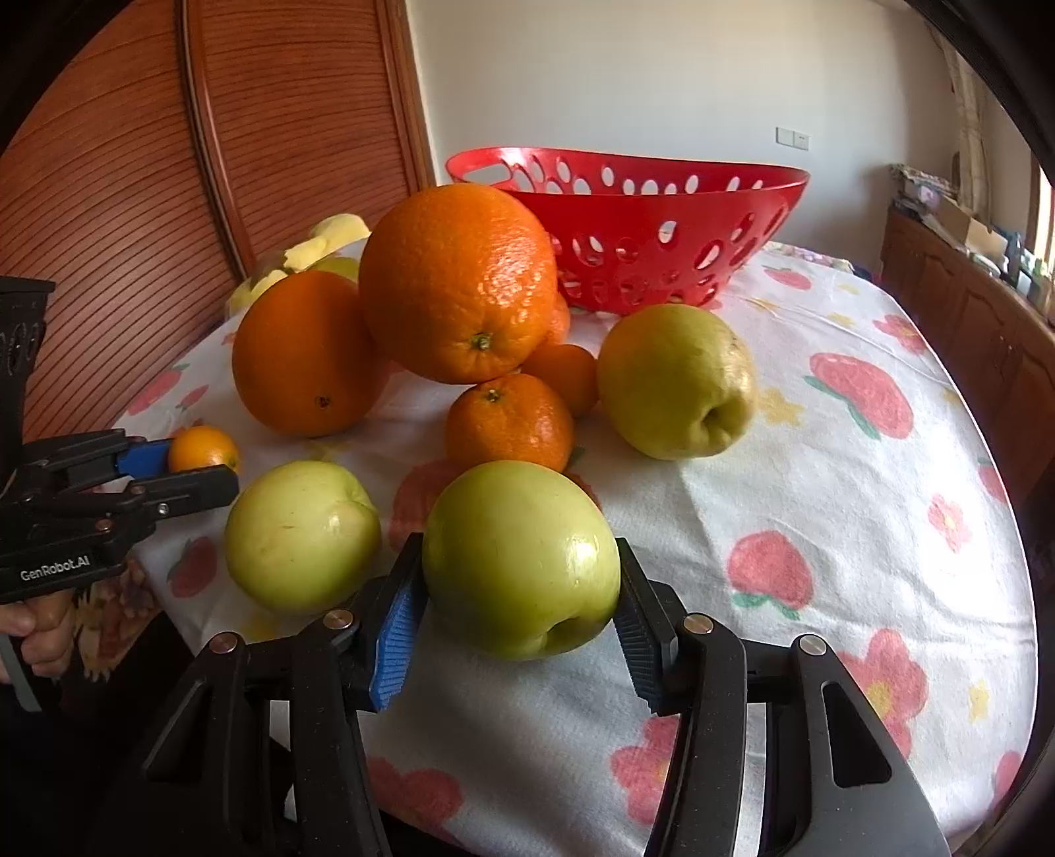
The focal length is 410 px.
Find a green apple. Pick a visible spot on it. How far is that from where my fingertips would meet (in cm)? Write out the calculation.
Where the fingertips would meet: at (519, 548), depth ≈ 12.9 cm
Green apple: at (518, 554), depth ≈ 8.2 cm
Ahead = object depth - fingertip depth = 8.2 - 12.9 = -4.7 cm
Right of the fingertips ≈ -0.1 cm
Down from the fingertips ≈ -1.2 cm
Straight-line distance = √(ahead² + right² + down²) = √((-4.7)² + (-0.1)² + (-1.2)²) = 4.9 cm
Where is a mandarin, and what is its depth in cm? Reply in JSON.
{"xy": [459, 265], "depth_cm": 11.4}
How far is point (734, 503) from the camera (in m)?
0.136
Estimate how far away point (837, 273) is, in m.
0.298
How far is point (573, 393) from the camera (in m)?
0.160
